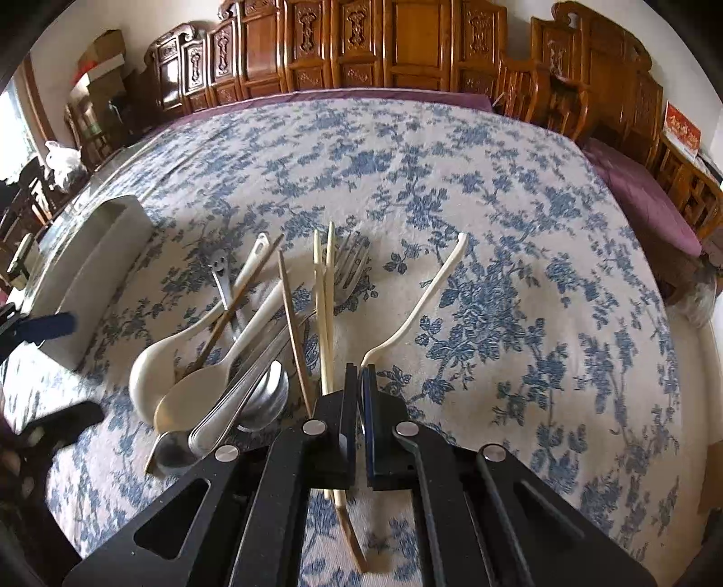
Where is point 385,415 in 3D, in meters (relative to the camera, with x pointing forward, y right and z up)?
(0.089, 0.009, -0.038)

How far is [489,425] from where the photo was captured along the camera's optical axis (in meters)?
0.135

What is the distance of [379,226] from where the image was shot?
22.4 cm

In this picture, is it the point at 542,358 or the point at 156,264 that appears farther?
the point at 156,264

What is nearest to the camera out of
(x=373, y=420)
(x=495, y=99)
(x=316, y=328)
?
(x=373, y=420)

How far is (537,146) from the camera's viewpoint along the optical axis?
32.1 centimetres

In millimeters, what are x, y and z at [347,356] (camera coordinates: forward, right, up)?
(165, -7, -31)

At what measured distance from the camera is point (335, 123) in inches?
14.52

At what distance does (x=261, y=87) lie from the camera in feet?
3.138

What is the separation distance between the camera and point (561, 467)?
0.368ft

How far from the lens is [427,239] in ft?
0.699

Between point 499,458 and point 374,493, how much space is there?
87 millimetres

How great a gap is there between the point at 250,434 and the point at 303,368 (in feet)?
0.175

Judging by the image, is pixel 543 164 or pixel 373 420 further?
pixel 543 164

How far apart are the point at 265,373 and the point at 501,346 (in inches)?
5.74

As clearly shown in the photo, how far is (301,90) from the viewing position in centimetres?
95.2

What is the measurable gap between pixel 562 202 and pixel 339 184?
0.840 ft
